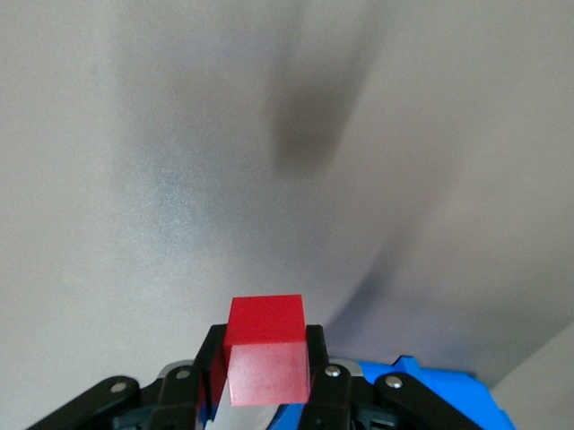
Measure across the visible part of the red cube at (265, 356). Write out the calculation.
Actual span ≈ 4.8 cm
Opposite edges: (262, 295), (269, 404)
Span in the image = √((269 − 262)² + (404 − 295)²) = 109 px
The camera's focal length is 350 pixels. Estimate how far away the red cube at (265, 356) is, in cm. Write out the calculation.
Depth = focal length × actual span / span in the image = 350 × 4.8 / 109 = 15.4 cm
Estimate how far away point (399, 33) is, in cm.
19.0
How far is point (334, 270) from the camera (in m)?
0.292
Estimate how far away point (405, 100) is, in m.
0.213
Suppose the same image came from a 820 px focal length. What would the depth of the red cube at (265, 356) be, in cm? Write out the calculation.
Depth = focal length × actual span / span in the image = 820 × 4.8 / 109 = 36.1 cm
